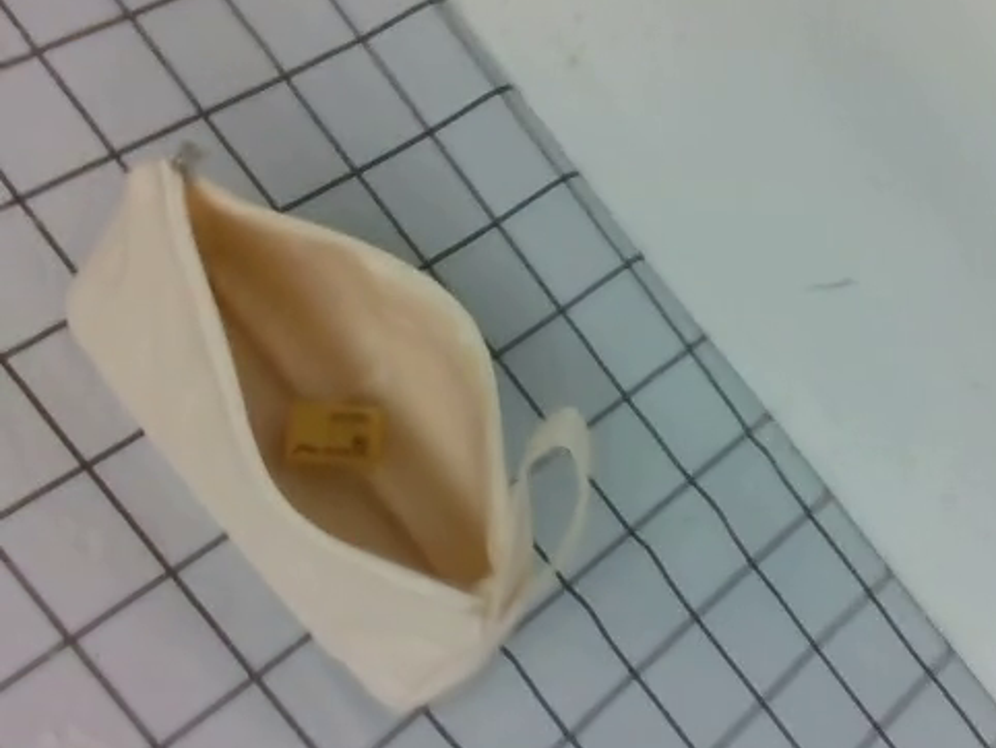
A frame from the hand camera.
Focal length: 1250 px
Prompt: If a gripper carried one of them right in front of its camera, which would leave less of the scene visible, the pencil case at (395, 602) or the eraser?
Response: The pencil case

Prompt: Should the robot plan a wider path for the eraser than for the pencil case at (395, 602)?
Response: No

